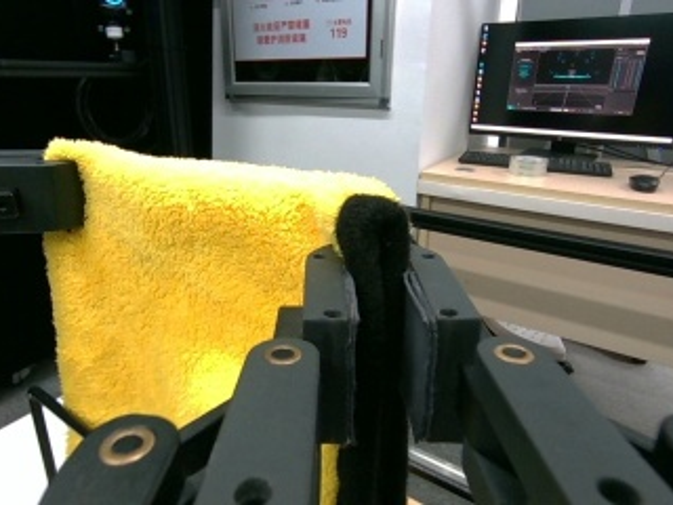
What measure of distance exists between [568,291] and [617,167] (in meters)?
0.468

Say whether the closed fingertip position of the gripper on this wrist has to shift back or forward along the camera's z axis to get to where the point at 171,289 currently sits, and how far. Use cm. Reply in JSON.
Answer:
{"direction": "forward", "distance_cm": 4.4}

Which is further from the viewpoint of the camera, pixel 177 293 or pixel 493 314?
pixel 493 314

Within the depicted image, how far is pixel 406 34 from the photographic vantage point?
1.240 metres

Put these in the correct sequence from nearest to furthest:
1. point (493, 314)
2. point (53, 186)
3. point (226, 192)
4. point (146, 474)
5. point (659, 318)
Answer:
point (146, 474), point (226, 192), point (53, 186), point (659, 318), point (493, 314)

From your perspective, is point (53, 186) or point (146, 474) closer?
point (146, 474)

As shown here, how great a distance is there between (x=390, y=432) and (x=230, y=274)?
0.068 metres

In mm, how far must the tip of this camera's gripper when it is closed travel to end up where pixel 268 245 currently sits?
28

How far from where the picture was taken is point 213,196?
5.23 inches

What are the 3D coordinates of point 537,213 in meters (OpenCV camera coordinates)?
(0.520, -0.101, 1.191)

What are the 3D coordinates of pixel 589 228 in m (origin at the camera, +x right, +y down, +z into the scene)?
(0.629, -0.060, 1.141)

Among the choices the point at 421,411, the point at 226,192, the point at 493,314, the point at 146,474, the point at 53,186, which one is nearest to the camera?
the point at 146,474

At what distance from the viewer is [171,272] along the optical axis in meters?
0.153

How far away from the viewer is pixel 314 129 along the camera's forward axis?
149.5cm

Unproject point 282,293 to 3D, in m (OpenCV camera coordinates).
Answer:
(-0.015, 0.011, 0.125)

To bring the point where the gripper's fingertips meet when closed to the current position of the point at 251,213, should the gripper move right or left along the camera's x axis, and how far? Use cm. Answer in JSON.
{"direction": "left", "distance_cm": 3.0}

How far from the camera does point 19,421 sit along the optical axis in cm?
52.7

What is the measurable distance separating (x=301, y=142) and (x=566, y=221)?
0.848 m

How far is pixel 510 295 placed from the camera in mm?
1353

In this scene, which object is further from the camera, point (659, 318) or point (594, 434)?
point (659, 318)

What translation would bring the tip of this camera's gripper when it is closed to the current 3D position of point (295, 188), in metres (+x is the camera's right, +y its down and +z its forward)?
(-0.017, -0.022, 0.002)

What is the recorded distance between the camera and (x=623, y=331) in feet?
3.973

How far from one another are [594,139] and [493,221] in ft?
2.459

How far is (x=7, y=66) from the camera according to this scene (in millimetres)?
1077

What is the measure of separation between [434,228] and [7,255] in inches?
50.19

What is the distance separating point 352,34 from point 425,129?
0.343 m

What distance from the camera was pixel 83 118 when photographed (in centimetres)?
131.7
